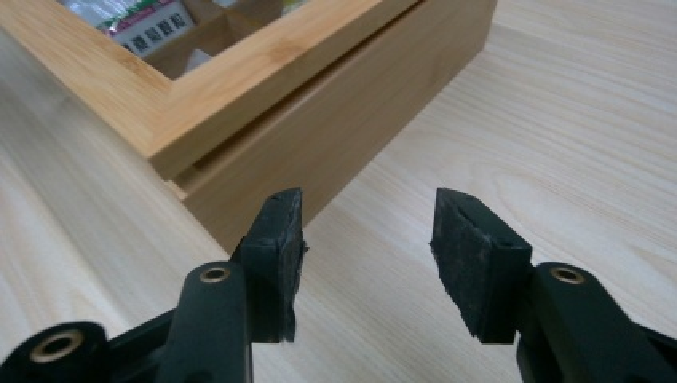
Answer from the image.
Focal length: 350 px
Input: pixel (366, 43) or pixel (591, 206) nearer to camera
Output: pixel (366, 43)
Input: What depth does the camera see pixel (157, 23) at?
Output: 18.2 centimeters
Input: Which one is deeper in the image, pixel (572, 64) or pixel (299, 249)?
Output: pixel (572, 64)
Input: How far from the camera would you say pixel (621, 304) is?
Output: 14.9 centimeters
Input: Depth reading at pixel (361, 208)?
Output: 18.8 centimeters
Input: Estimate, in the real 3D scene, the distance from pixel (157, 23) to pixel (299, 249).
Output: 16.3 centimeters
